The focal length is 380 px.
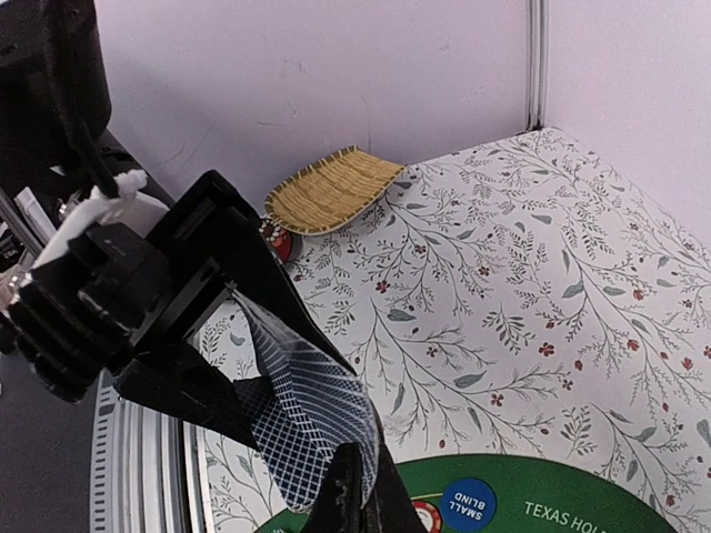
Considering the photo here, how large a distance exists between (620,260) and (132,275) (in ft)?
1.686

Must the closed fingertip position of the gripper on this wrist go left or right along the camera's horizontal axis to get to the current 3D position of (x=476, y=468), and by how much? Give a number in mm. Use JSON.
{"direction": "right", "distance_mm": 104}

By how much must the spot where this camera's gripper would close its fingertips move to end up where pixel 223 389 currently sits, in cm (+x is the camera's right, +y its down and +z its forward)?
(-6.4, 0.6, 7.1)

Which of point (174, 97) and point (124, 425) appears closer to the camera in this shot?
point (124, 425)

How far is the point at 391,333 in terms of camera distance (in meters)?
0.413

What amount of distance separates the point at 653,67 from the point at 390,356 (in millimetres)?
536

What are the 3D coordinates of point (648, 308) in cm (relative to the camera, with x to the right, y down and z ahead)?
(34.3, 5.2, 35.4)

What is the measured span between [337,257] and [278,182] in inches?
9.07

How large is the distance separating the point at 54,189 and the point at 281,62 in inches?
18.99

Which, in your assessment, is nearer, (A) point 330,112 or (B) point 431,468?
(B) point 431,468

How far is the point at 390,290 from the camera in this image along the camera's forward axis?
454 millimetres

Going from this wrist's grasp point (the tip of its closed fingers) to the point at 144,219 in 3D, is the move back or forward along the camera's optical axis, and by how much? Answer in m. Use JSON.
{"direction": "forward", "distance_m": 0.029}

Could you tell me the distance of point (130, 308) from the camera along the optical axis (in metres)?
0.064

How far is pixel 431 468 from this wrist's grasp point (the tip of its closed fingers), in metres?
0.254

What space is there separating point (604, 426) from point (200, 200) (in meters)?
0.378

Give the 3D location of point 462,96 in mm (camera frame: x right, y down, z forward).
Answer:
(194, -310, 634)

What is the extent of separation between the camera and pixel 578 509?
24.1cm

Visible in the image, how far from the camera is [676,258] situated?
0.387 m

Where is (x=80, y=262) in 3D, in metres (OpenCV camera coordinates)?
(-0.059, 0.000, 0.066)

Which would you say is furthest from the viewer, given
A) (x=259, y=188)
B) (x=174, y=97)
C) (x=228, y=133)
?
(x=259, y=188)

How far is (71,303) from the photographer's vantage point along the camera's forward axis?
0.191 ft

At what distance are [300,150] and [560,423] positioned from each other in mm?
559

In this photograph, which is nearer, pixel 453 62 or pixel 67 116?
pixel 67 116

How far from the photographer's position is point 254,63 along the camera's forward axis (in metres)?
0.510

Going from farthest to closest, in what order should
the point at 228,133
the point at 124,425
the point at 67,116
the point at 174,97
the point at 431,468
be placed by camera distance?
the point at 228,133 → the point at 174,97 → the point at 124,425 → the point at 431,468 → the point at 67,116

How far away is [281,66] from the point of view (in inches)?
20.65

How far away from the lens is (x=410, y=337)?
405mm
